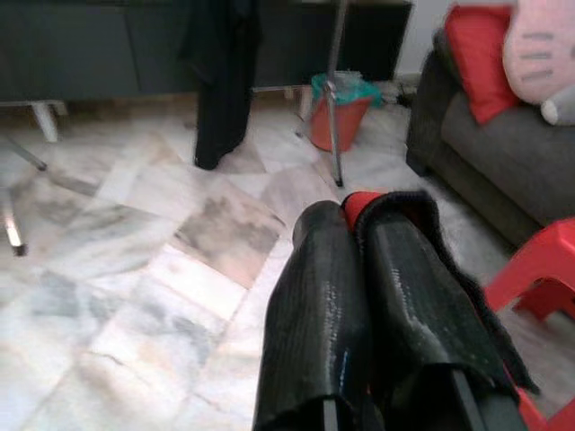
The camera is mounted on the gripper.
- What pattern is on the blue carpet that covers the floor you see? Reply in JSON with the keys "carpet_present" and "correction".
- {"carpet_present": false, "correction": "The floor is not covered by a blue carpet; it has marble-look tiles."}
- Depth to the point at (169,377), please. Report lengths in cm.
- 80.1 cm
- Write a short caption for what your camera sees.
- A gripper's view of a tiled living room
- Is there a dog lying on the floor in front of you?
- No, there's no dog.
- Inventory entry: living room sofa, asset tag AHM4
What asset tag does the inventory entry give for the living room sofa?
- AHM4
